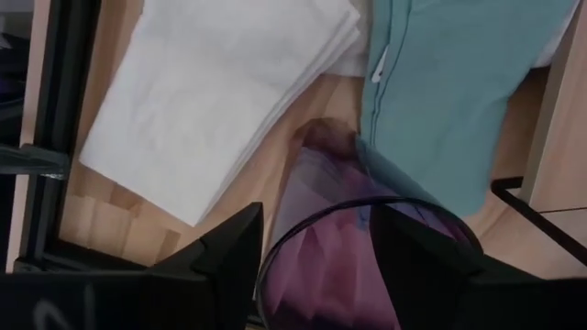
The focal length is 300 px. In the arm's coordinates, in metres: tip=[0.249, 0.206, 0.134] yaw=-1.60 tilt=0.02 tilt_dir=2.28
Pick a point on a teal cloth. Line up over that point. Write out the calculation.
Teal cloth: pixel (468, 44)
Going straight down, the gripper lands at: (312, 138)
Error right in the picture ≈ 0.101 m
Error up in the picture ≈ 0.064 m
Picture right, in the arm's axes = (cos(yaw), sin(yaw)) = (cos(-1.60), sin(-1.60)) = (-0.029, -1.000)
Picture up, in the arm's axes = (-sin(yaw), cos(yaw)) = (1.000, -0.029)
Move = error right * picture right + error up * picture up = 0.101 * (-0.029, -1.000) + 0.064 * (1.000, -0.029) = (0.061, -0.103) m
New position = tip + move = (0.249, 0.206) + (0.061, -0.103) = (0.310, 0.103) m
Length of the move = sqrt(0.061^2 + (-0.103)^2) = 0.120 m
Lined up before moving (within 0.02 m)? 0.120 >= 0.02, so no
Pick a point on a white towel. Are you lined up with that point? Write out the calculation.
White towel: pixel (225, 56)
Going straight down, the gripper lands at: (312, 138)
Error right in the picture ≈ -0.062 m
Error up in the picture ≈ 0.057 m
Picture right, in the arm's axes = (cos(yaw), sin(yaw)) = (cos(-1.60), sin(-1.60)) = (-0.029, -1.000)
Picture up, in the arm's axes = (-sin(yaw), cos(yaw)) = (1.000, -0.029)
Move = error right * picture right + error up * picture up = -0.062 * (-0.029, -1.000) + 0.057 * (1.000, -0.029) = (0.059, 0.060) m
New position = tip + move = (0.249, 0.206) + (0.059, 0.060) = (0.308, 0.266) m
Length of the move = sqrt(0.059^2 + 0.060^2) = 0.084 m
Lined up (within 0.02 m)? 0.084 >= 0.02, so no
